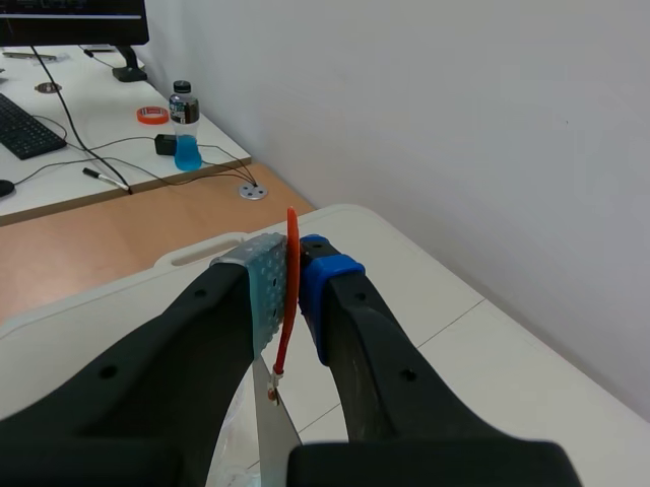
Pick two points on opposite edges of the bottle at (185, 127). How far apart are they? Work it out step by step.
Real size ≈ 22.5 cm
Edge pixels: (181, 80), (190, 169)
Size in pixels = √((190 − 181)² + (169 − 80)²) = 89 px
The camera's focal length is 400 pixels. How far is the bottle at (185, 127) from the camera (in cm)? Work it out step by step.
Depth = focal length × real size ÷ size in pixels = 400 × 22.5 ÷ 89 = 101.1 cm
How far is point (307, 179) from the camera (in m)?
1.02
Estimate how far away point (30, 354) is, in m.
0.39
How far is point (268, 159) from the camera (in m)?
1.13
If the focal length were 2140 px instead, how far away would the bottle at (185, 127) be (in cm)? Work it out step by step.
Depth = focal length × real size ÷ size in pixels = 2140 × 22.5 ÷ 89 = 541.0 cm
